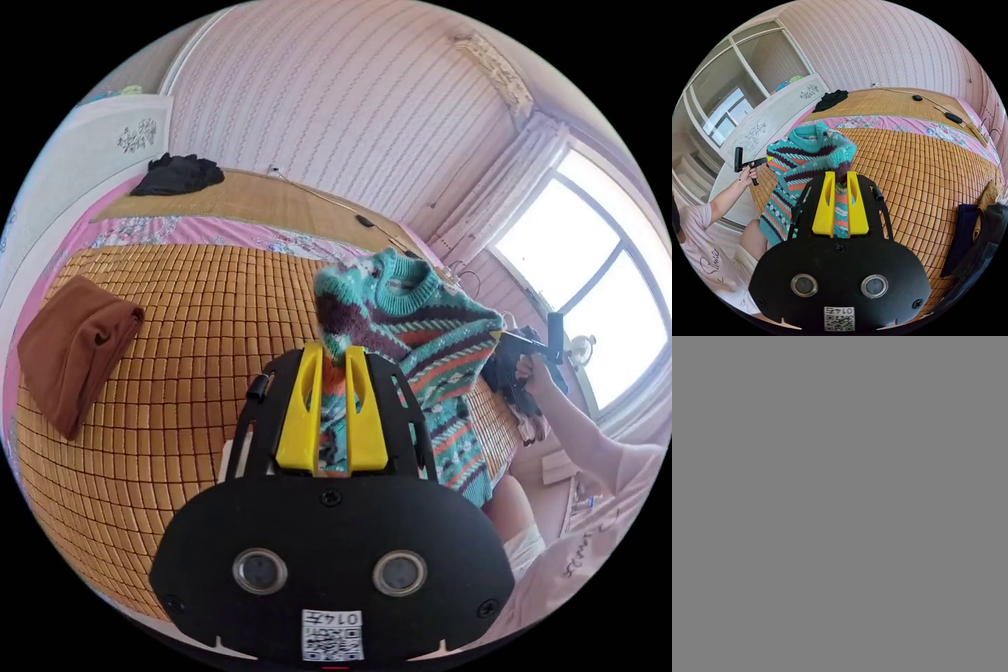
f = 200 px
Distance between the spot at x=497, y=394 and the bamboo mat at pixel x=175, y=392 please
The straight-line distance between the spot at x=497, y=394 and the bamboo mat at pixel x=175, y=392 is 100.5 cm.
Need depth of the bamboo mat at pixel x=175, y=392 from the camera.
From the look of it, the bamboo mat at pixel x=175, y=392 is 22.5 cm from the camera.
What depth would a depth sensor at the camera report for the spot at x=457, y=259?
In camera coordinates, the spot at x=457, y=259 has a depth of 155.8 cm.
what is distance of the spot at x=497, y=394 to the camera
Measured from the camera, the spot at x=497, y=394 is 64.8 cm away.
